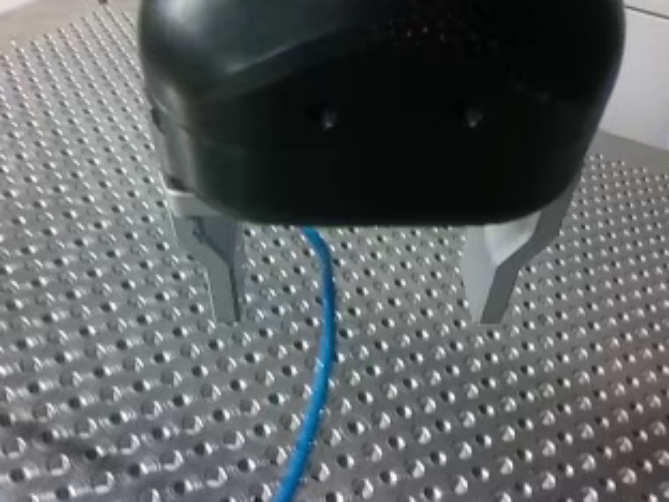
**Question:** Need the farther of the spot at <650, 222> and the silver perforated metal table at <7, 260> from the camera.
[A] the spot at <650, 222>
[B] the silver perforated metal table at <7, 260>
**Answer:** A

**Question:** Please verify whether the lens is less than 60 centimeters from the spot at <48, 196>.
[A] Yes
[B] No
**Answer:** A

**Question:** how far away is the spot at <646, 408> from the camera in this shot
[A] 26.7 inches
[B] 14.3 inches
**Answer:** B

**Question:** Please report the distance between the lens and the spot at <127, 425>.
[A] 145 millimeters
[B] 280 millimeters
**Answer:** B

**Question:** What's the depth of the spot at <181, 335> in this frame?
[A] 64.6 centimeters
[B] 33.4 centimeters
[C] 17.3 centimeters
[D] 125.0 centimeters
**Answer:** B

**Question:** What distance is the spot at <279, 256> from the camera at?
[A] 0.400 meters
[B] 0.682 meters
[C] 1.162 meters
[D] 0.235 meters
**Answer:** A

